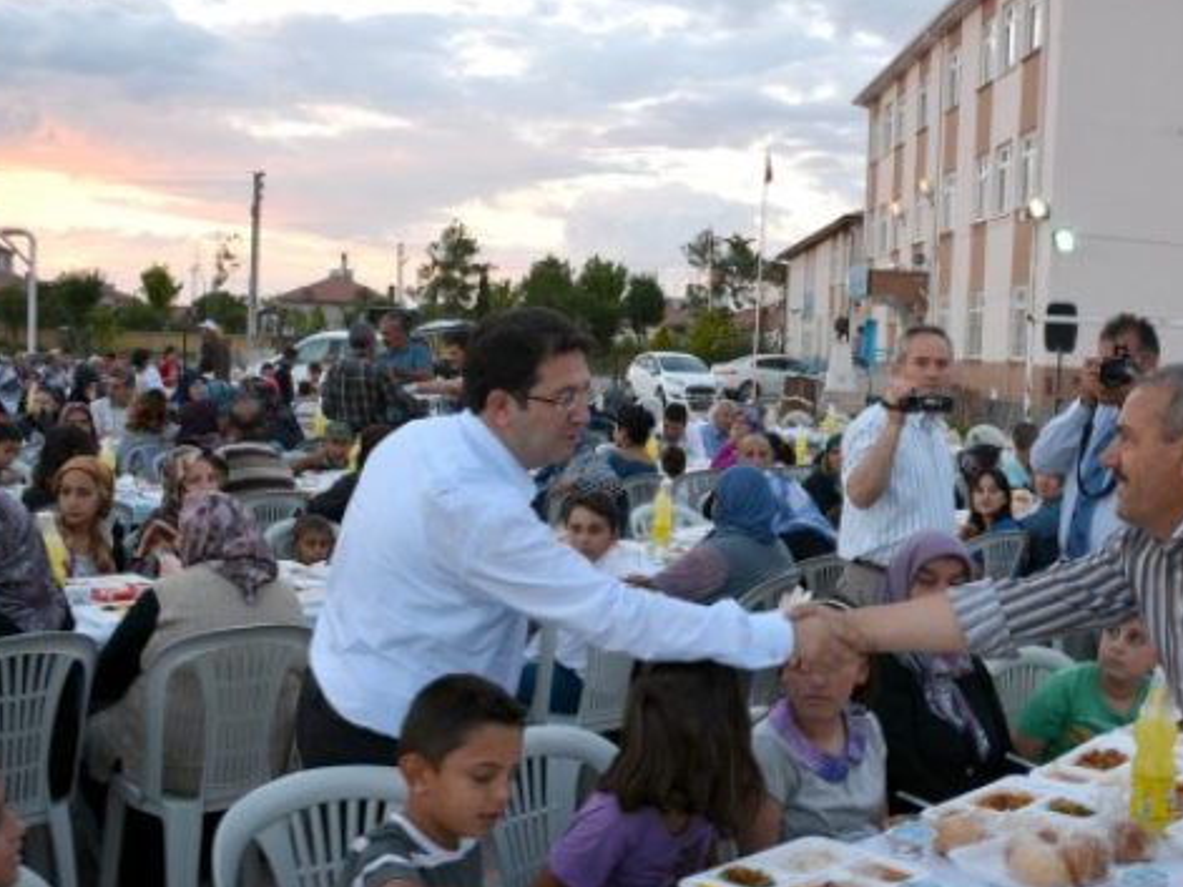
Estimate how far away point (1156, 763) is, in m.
3.562
